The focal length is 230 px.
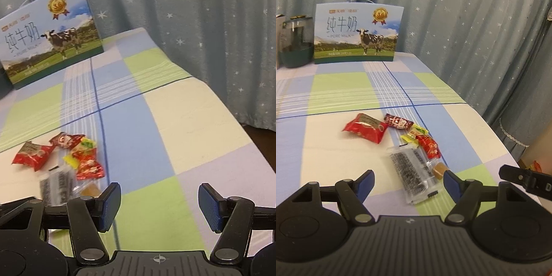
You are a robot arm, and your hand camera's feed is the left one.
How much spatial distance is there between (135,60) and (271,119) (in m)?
0.969

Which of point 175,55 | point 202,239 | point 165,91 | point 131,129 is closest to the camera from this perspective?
point 202,239

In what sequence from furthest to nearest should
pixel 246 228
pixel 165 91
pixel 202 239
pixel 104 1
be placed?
pixel 104 1 > pixel 165 91 > pixel 202 239 > pixel 246 228

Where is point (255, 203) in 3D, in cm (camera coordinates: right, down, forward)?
(11.2, 6.4, 19.5)

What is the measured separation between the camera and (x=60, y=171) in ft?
0.955

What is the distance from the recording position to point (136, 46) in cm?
54.8

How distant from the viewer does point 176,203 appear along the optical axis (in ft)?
0.734

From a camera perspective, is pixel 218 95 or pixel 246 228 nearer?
pixel 246 228

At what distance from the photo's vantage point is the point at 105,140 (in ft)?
1.060

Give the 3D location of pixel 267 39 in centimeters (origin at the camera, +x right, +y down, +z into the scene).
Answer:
(56.4, -43.8, 84.0)

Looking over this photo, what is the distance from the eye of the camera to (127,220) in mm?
225

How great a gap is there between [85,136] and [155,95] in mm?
129

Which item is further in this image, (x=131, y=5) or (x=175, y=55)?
(x=175, y=55)

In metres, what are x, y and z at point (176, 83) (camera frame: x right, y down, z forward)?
(0.063, -0.091, 0.377)

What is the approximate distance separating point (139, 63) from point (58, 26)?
24.4cm

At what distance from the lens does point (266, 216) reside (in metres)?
0.078

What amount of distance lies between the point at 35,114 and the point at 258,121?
1132mm

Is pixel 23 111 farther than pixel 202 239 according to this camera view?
Yes

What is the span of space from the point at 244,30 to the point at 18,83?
2.999 feet

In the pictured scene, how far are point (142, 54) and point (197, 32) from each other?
404mm

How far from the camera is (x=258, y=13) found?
78.2cm

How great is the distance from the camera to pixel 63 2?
474 millimetres

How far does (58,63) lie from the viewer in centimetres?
56.9
